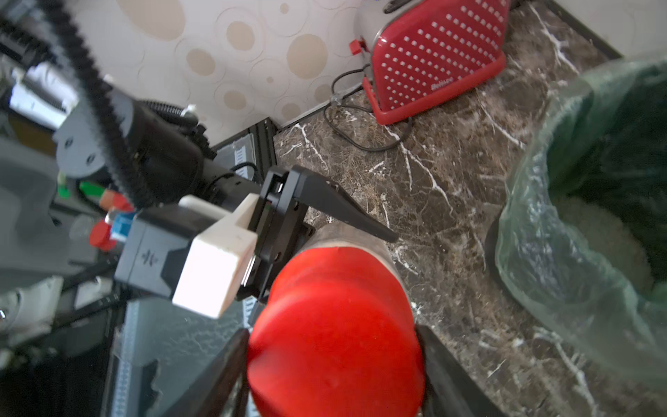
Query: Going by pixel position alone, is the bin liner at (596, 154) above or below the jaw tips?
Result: above
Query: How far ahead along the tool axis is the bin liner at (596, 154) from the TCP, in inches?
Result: 8 in
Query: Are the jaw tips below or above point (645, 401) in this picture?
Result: above
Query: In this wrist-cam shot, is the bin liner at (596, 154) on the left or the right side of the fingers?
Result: right
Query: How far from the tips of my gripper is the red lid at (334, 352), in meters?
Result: 0.02 m
